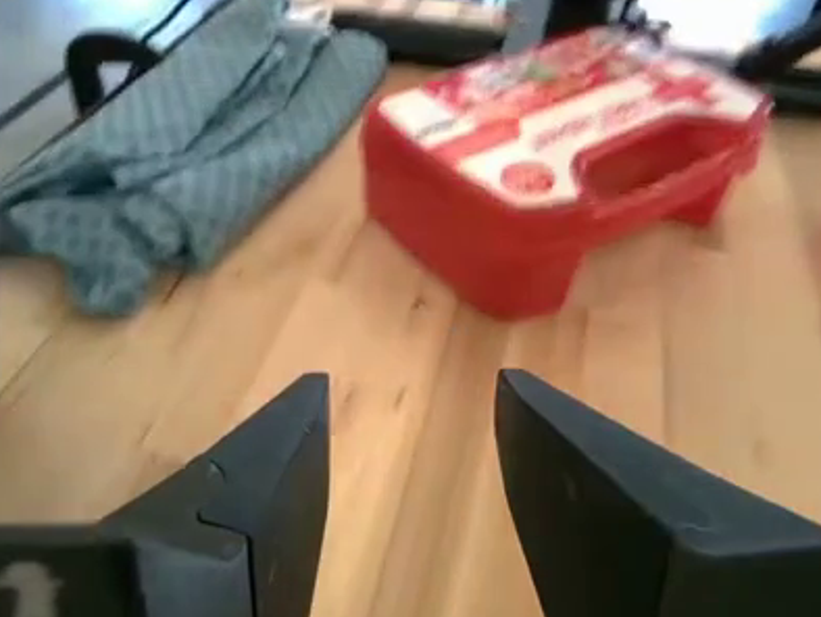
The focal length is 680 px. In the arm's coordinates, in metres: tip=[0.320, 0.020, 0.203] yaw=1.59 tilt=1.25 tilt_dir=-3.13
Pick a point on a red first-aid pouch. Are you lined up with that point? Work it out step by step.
Red first-aid pouch: at (586, 138)
Going straight down, the gripper lands: below the picture
Gap right in the picture ≈ 0.132 m
Gap up in the picture ≈ 0.302 m
Picture right, in the arm's axes = (cos(yaw), sin(yaw)) = (cos(1.59), sin(1.59)) = (-0.019, 1.000)
Picture up, in the arm's axes = (-sin(yaw), cos(yaw)) = (-1.000, -0.019)
Move = gap right × picture right + gap up × picture up = 0.132 × (-0.019, 1.000) + 0.302 × (-1.000, -0.019) = (-0.305, 0.126) m
New position = tip + move = (0.320, 0.020) + (-0.305, 0.126) = (0.015, 0.146) m
Distance to move = √((-0.305)² + 0.126²) = 0.330 m
Lined up (within 0.02 m)? 0.330 ≥ 0.02, so no
